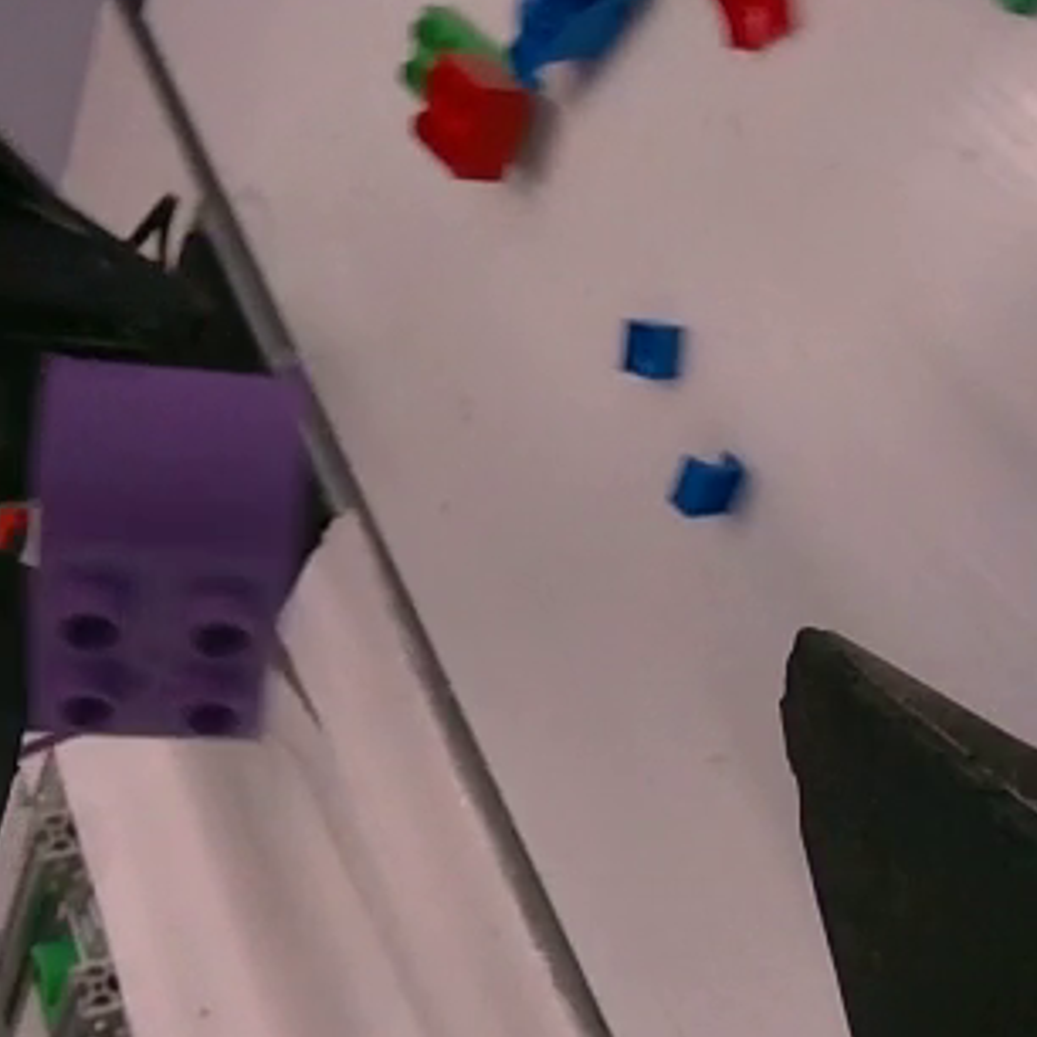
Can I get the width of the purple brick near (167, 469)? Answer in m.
0.030m.
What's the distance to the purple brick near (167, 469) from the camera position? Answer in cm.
15.9cm.
